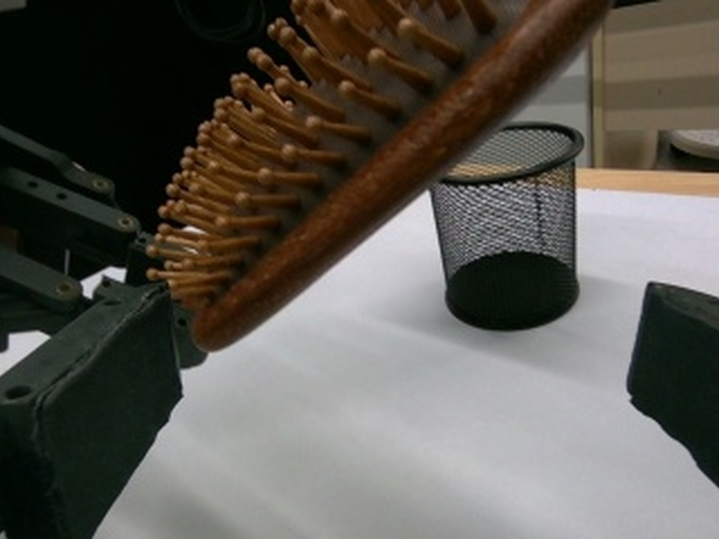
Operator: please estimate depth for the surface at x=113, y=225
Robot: Estimated at 7.0 inches.
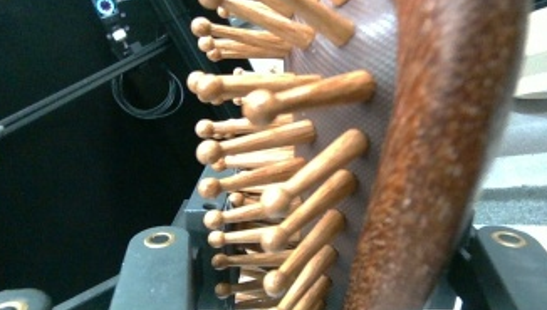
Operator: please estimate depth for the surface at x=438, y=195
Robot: Estimated at 2.1 inches.
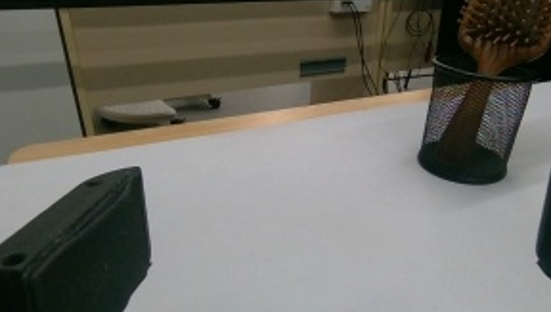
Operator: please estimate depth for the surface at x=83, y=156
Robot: Estimated at 16.1 inches.
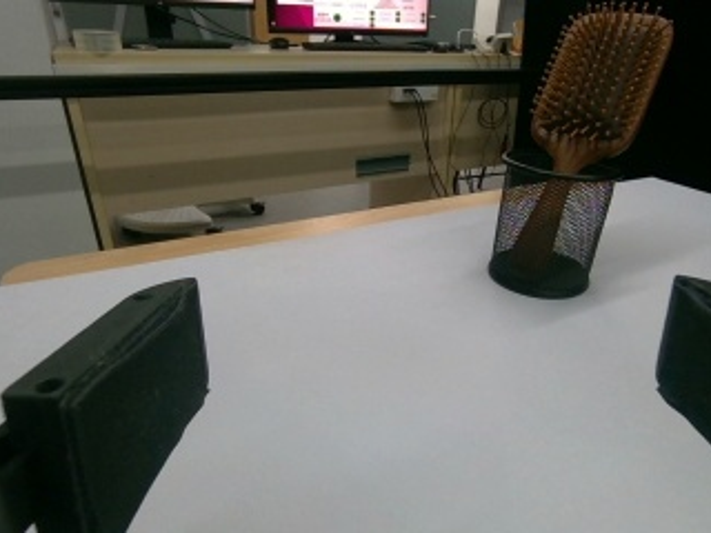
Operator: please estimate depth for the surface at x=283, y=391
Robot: Estimated at 10.7 inches.
